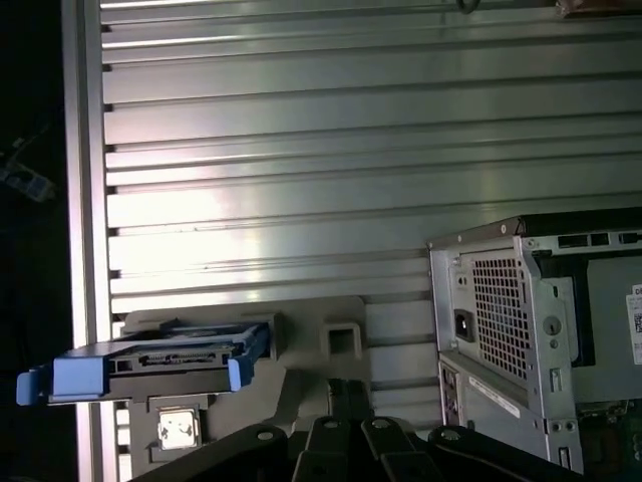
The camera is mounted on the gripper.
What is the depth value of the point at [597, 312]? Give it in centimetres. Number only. 21.2
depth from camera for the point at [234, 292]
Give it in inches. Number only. 14.4
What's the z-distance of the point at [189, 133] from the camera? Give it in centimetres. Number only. 37.5
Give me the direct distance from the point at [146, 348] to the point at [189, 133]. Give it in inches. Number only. 8.7
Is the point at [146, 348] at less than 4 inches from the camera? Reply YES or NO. NO
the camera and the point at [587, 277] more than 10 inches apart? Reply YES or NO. NO
